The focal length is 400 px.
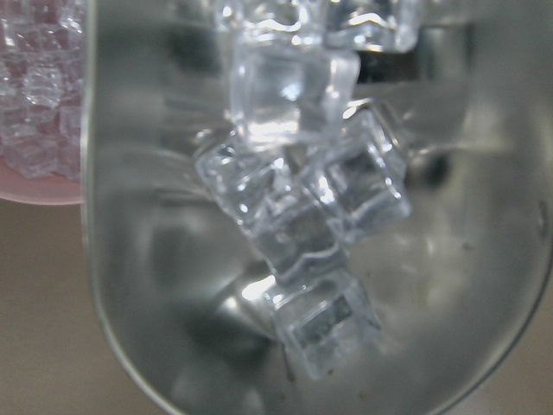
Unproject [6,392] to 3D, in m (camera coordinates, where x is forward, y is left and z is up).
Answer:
(0.336, 0.230, -0.158)

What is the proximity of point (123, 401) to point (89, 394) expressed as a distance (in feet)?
0.098

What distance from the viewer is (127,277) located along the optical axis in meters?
0.197

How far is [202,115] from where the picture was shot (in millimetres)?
222

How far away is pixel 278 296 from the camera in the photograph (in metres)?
0.218

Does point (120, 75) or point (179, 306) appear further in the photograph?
point (179, 306)

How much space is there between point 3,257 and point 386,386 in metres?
0.307

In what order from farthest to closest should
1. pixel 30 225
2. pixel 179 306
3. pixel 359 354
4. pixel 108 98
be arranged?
1. pixel 30 225
2. pixel 359 354
3. pixel 179 306
4. pixel 108 98

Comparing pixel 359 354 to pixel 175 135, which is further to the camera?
pixel 359 354

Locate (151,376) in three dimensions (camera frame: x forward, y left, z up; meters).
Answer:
(0.185, 0.058, -0.079)

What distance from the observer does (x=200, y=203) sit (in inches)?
9.10

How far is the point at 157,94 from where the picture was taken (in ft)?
0.686

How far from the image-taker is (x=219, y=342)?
0.714 ft

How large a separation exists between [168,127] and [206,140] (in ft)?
0.071

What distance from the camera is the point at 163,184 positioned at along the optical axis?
219 millimetres

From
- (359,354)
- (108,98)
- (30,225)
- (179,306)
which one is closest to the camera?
(108,98)

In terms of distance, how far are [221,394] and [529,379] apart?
343 millimetres

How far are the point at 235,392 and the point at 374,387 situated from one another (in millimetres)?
89

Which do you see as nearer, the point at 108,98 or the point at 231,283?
the point at 108,98

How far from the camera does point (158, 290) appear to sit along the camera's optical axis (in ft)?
0.684

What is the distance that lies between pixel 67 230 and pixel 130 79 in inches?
7.11

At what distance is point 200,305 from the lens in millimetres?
222

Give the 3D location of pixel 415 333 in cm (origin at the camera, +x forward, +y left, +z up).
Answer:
(26.7, -9.2, -8.5)
